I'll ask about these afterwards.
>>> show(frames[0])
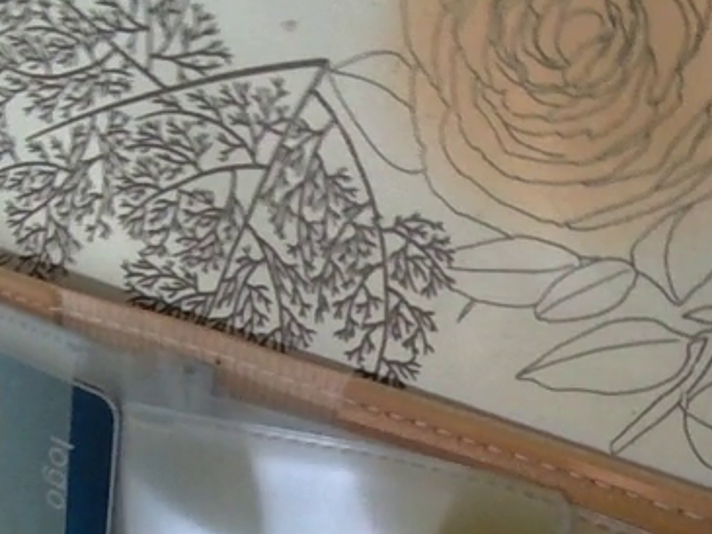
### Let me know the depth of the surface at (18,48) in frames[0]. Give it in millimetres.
111 mm

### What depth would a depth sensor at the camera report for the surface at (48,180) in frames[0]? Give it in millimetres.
112 mm

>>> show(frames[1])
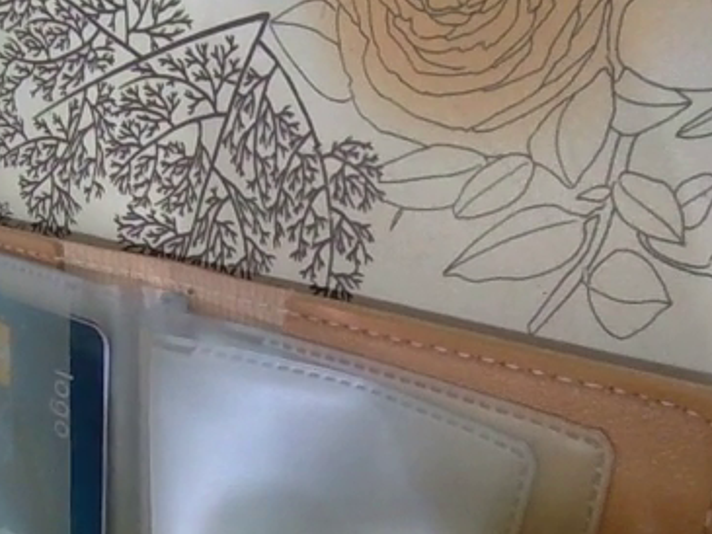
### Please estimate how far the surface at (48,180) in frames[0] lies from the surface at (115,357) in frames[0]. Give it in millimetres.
30 mm

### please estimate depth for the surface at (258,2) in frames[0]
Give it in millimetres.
93 mm

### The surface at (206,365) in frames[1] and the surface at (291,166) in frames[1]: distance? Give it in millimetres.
31 mm

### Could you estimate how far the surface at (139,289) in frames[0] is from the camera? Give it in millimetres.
108 mm

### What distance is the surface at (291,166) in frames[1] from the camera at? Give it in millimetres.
105 mm

